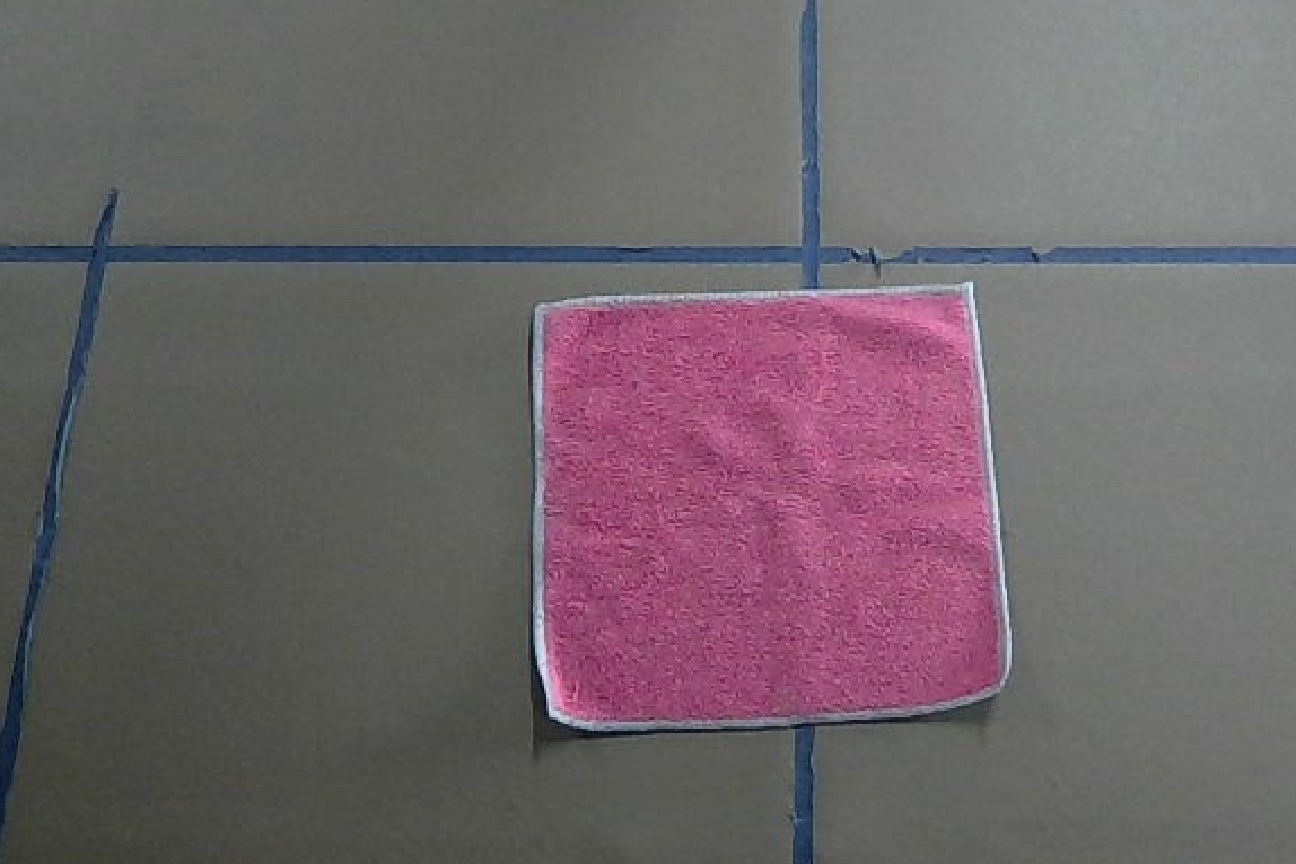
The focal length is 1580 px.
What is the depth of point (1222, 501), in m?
0.848
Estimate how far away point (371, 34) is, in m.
0.944
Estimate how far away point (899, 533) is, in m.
0.836
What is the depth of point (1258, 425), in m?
0.864
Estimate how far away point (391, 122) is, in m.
0.928
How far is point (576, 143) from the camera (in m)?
0.926
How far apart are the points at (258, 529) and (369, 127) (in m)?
0.251
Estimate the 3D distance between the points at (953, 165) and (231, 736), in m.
0.501
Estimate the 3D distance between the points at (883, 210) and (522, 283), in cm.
21.0
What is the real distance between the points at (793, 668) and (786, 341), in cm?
18.2
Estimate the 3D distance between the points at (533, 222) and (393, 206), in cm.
8.0
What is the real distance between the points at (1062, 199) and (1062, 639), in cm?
25.8
